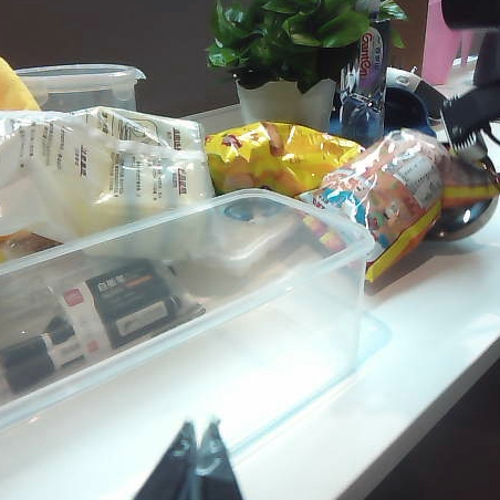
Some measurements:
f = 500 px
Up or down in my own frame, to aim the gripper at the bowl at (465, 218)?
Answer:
down
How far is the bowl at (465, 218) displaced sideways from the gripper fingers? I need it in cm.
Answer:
20.8 cm right
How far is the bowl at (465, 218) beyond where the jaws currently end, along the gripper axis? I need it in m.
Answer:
0.365 m
